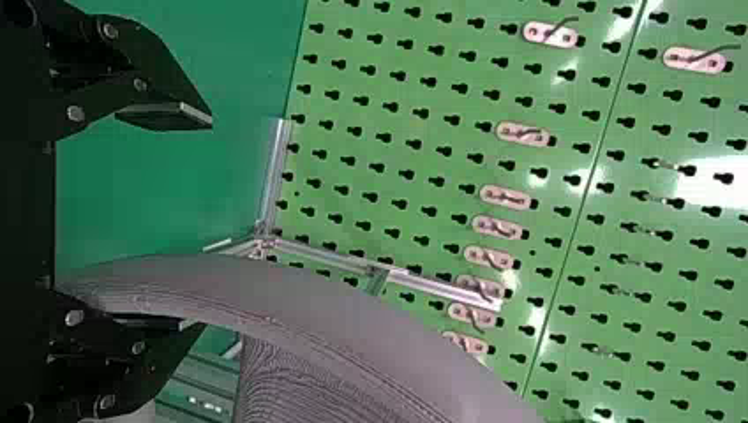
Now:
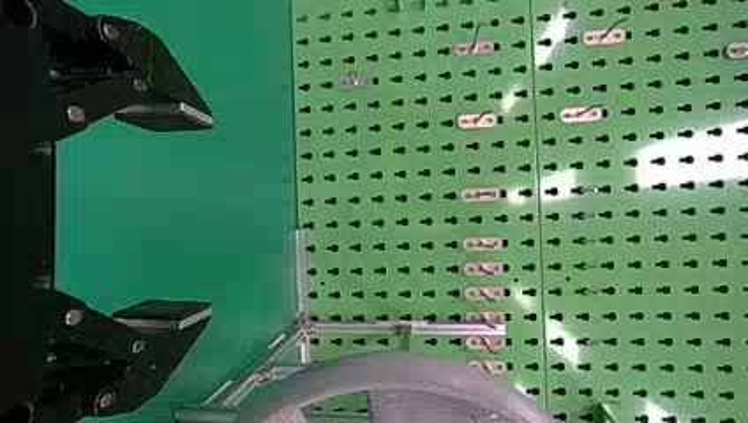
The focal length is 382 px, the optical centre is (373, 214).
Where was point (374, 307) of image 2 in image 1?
[351, 238]
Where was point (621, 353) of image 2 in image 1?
[631, 373]
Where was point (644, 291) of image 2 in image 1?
[687, 310]
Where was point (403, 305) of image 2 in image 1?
[386, 245]
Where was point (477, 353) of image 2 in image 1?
[458, 325]
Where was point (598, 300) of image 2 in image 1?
[626, 304]
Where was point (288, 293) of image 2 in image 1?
[253, 193]
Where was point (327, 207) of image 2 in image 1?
[325, 100]
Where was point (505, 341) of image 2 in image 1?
[495, 320]
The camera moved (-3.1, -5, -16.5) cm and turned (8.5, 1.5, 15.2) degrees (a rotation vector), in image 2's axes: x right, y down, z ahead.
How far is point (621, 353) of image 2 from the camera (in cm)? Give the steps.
Same point in image 1: (631, 373)
Lens distortion: small
With the camera's turn undone = (631, 373) rotated by (-8.5, -1.5, -15.2) degrees = (673, 362)
Shift in x = 673 - 621 = 52 px
Pixels from centre = 673 - 373 = 300 px
Depth = (focal length * move right - pixels from centre * move ahead) / shift = (382 * (-3.1) - 300 * (-16.5)) / 52 = (-1184.2 - (-4950)) / 52 = 3765.8 / 52 = 72.4 cm
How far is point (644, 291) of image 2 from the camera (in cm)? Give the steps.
Same point in image 1: (687, 310)
Lens distortion: small
With the camera's turn undone = (687, 310) rotated by (-8.5, -1.5, -15.2) degrees = (702, 282)
Shift in x = 702 - 644 = 58 px
Pixels from centre = 702 - 373 = 329 px
Depth = (focal length * move right - pixels from centre * move ahead) / shift = (382 * (-3.1) - 329 * (-16.5)) / 58 = (-1184.2 - (-5428.5)) / 58 = 4244.3 / 58 = 73.2 cm
